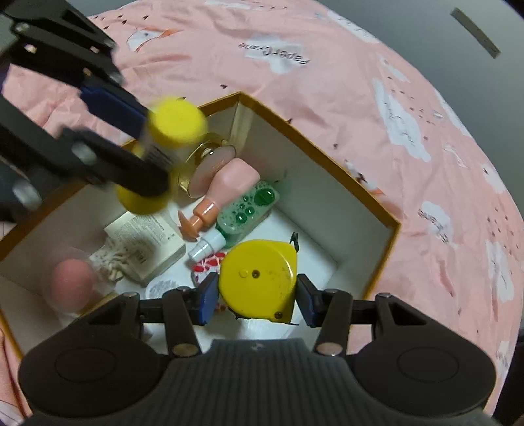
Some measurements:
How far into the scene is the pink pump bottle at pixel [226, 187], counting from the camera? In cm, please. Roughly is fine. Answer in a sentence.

The camera sees the pink pump bottle at pixel [226, 187] at a depth of 26 cm.

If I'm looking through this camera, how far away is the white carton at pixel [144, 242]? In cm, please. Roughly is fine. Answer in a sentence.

In this image, the depth of the white carton at pixel [144, 242] is roughly 22 cm.

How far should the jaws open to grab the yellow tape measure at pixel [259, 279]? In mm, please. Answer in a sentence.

The yellow tape measure at pixel [259, 279] is roughly 40 mm across.

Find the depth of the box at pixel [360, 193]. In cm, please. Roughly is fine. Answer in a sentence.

Looking through the camera, the box at pixel [360, 193] is about 22 cm away.

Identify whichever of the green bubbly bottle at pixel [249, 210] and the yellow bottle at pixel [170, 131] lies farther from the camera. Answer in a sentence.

As for the green bubbly bottle at pixel [249, 210] and the yellow bottle at pixel [170, 131], the farther away is the green bubbly bottle.

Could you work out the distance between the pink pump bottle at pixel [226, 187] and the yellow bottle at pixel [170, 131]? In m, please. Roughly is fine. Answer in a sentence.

Going straight from the pink pump bottle at pixel [226, 187] to the yellow bottle at pixel [170, 131] covers 0.17 m.

